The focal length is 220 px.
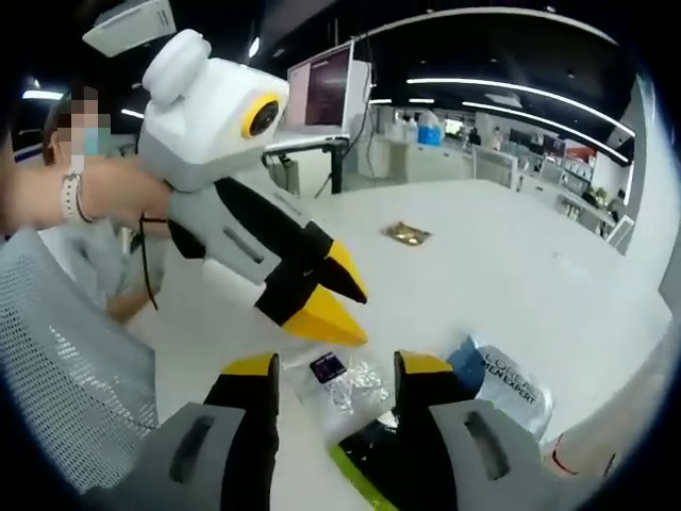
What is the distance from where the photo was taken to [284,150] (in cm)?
41.6

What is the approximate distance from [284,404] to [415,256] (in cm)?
23.4

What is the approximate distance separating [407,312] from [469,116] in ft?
16.82

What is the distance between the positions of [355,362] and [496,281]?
0.686 ft

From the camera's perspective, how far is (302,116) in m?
0.58

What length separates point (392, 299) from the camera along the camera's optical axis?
219 millimetres

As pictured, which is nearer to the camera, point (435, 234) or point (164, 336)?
point (164, 336)

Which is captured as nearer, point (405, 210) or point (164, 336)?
point (164, 336)

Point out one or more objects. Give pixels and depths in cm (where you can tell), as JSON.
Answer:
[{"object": "grey mesh chair", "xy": [64, 362]}, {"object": "purple label", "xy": [327, 367], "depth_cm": 15.4}, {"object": "black sachet", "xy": [372, 452]}]

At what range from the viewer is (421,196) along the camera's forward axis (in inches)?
20.20

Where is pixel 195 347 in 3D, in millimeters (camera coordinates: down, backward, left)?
(82, -163, 127)

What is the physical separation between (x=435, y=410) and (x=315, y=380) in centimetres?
11.0

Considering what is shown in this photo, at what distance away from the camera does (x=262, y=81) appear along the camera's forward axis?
0.08 meters

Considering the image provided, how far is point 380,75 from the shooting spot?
360.4 cm

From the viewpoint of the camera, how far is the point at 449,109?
3.67m

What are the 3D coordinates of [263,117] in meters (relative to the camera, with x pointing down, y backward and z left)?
(-0.070, -0.094, 0.037)

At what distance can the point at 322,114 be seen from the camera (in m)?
0.50

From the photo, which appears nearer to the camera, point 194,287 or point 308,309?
point 308,309
